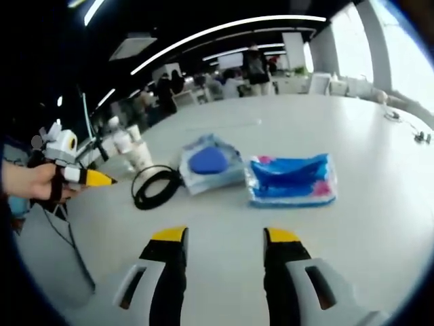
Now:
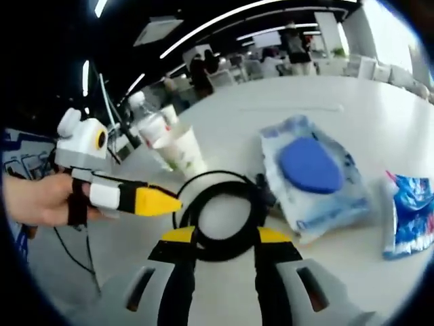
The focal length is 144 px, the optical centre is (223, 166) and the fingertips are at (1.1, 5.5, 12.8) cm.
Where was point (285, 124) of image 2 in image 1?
[199, 140]
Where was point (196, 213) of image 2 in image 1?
[144, 189]
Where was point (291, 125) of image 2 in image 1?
[202, 140]
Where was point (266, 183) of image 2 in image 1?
[179, 171]
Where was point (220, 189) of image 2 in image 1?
[158, 176]
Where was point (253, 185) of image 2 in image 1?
[175, 172]
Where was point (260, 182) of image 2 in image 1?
[177, 171]
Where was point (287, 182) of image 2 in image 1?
[192, 171]
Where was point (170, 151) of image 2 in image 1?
[132, 155]
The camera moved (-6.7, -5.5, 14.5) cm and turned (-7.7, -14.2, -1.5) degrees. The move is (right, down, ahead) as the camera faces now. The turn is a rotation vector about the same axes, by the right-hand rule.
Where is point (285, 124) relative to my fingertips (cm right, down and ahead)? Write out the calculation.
Match in image 1: (199, 140)
Lens distortion: too large to triangulate
Depth ≈ 23.2 cm
Right of the camera ≈ 11.0 cm
Down from the camera ≈ -7.4 cm
Offset = (right, down, depth) - fingertips = (11.0, -7.4, 23.2) - (1.1, 5.5, 12.8) = (9.9, -12.9, 10.4) cm
Between the fingers? no
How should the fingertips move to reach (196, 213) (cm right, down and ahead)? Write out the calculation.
Match in image 1: (144, 189)
Lens distortion: significant, but it mostly cancels in the depth
With the camera's turn undone = (144, 189) rotated by (7.7, 14.2, 1.5) degrees = (186, 167)
Parallax in y = 167 - 213 = -46 px
Pixels from centre = 167 - 166 = 1 px
Depth = (focal length * move down - pixels from centre * move ahead) / parallax = (144 * (-5.5) - 1 * 14.5) / (-46) = (-792 - 14.5) / (-46) = -806.5 / (-46) = 17.5 cm
Right of the camera ≈ -3.4 cm
Down from the camera ≈ 6.1 cm
Offset = (right, down, depth) - fingertips = (-3.4, 6.1, 17.5) - (1.1, 5.5, 12.8) = (-4.5, 0.6, 4.7) cm
Between the fingers? no
